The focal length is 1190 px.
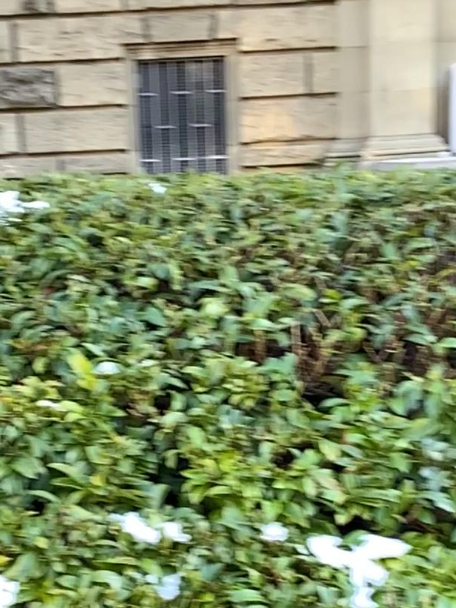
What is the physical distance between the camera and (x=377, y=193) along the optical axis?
131 inches

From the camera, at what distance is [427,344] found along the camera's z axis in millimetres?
2722

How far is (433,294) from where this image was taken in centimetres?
282

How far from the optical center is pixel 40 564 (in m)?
2.19

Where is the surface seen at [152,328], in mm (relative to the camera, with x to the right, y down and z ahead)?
(-173, 56, 2737)

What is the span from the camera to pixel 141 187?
3.47 metres

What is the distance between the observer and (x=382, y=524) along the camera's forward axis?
7.46 feet

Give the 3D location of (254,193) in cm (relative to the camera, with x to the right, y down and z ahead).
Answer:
(7, -30, 335)

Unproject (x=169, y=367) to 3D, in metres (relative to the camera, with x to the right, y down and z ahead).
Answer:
(-0.13, 0.14, 2.64)

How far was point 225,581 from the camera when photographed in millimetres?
2134

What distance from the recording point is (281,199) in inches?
130

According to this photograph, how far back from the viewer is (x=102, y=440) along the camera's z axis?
2.40m
